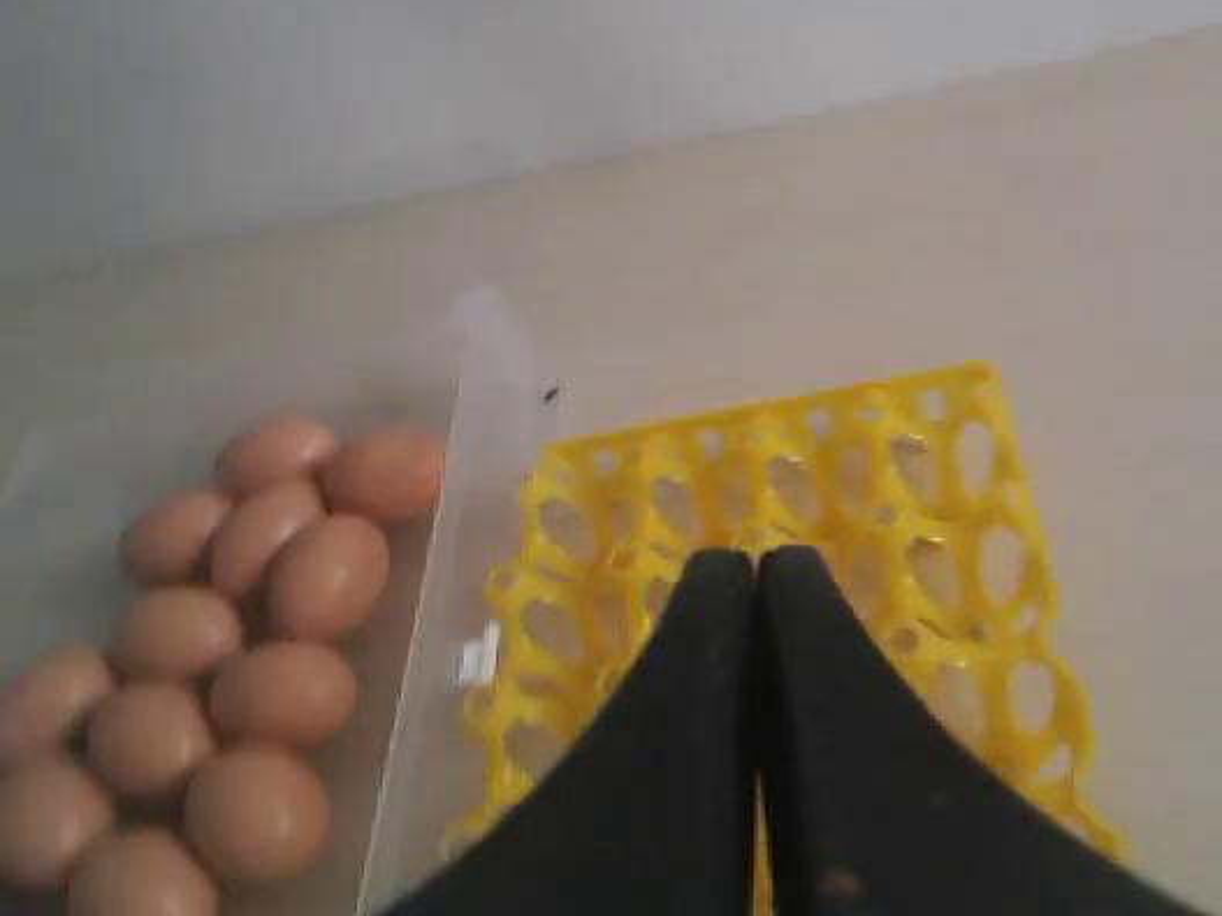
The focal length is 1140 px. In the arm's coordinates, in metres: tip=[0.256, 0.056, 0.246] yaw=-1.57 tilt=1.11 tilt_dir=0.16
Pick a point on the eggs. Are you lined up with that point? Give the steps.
Eggs: pixel (279, 694)
Spot straight below the gripper: below the picture
Error right in the picture ≈ -0.242 m
Error up in the picture ≈ 0.119 m
Picture right, in the arm's axes = (cos(yaw), sin(yaw)) = (cos(-1.57), sin(-1.57)) = (0.001, -1.000)
Picture up, in the arm's axes = (-sin(yaw), cos(yaw)) = (1.000, 0.001)
Move = error right × picture right + error up × picture up = -0.242 × (0.001, -1.000) + 0.119 × (1.000, 0.001) = (0.119, 0.242) m
Target = tip + move = (0.256, 0.056) + (0.119, 0.242) = (0.375, 0.298) m
Length of the move = √(0.119² + 0.242²) = 0.270 m
Lined up (within 0.02 m)? 0.270 ≥ 0.02, so no
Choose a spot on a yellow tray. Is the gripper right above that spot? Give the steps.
Yellow tray: pixel (951, 478)
Spot straight below the gripper: below the picture
Error right in the picture ≈ 0.005 m
Error up in the picture ≈ 0.180 m
Picture right, in the arm's axes = (cos(yaw), sin(yaw)) = (cos(-1.57), sin(-1.57)) = (0.001, -1.000)
Picture up, in the arm's axes = (-sin(yaw), cos(yaw)) = (1.000, 0.001)
Move = error right × picture right + error up × picture up = 0.005 × (0.001, -1.000) + 0.180 × (1.000, 0.001) = (0.180, -0.005) m
Target = tip + move = (0.256, 0.056) + (0.180, -0.005) = (0.436, 0.051) m
Length of the move = √(0.180² + (-0.005)²) = 0.180 m
Lined up (within 0.02 m)? 0.180 ≥ 0.02, so no
